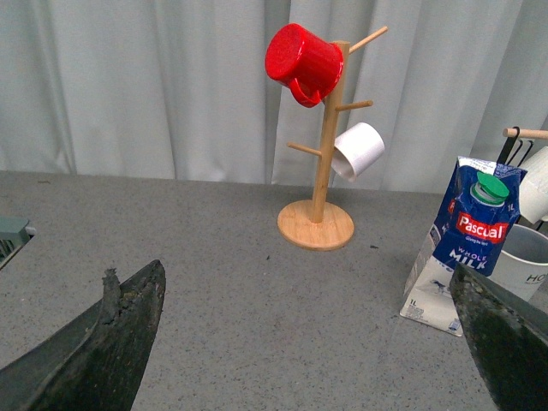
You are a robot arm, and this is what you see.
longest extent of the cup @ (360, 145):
91 mm
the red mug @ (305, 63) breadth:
92 mm
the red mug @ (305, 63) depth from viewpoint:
382 mm
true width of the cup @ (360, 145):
62 mm
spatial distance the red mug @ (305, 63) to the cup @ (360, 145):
169 mm
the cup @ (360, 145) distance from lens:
505 mm
